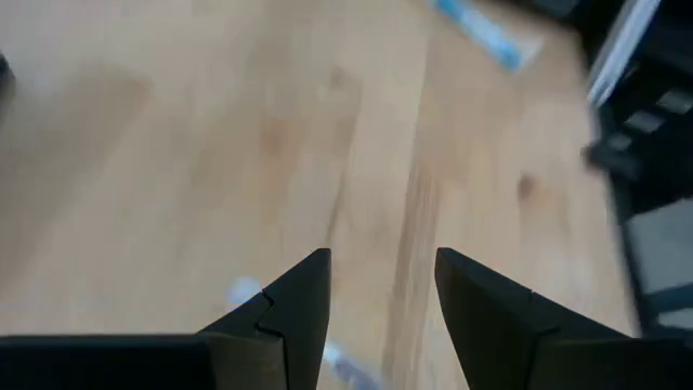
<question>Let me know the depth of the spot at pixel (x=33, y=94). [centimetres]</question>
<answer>21.6 centimetres</answer>
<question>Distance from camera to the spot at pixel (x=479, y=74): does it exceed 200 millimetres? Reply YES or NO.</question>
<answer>YES</answer>
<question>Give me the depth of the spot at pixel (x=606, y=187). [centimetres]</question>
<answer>31.8 centimetres</answer>
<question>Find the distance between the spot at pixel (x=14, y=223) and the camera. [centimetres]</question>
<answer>18.0 centimetres</answer>
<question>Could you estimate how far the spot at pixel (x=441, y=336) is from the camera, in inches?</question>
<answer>8.3 inches</answer>
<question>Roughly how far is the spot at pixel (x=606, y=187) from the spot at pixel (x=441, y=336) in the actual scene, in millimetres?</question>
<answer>229 millimetres</answer>
